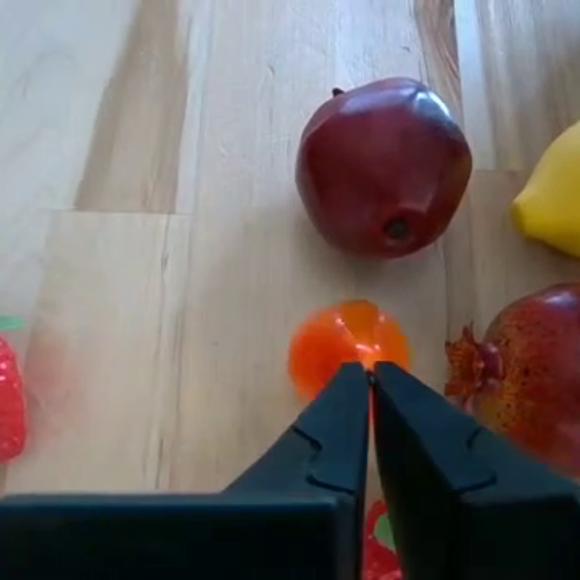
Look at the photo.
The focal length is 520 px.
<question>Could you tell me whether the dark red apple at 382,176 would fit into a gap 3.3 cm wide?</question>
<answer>No</answer>
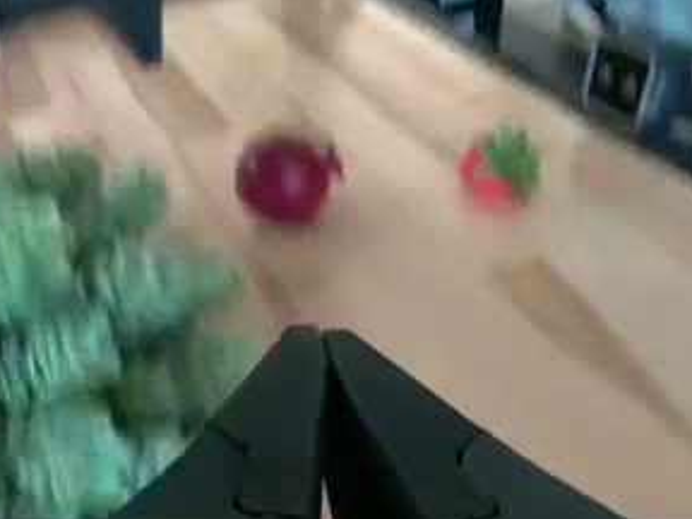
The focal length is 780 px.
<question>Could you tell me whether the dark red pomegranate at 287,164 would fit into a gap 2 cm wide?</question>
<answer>No</answer>
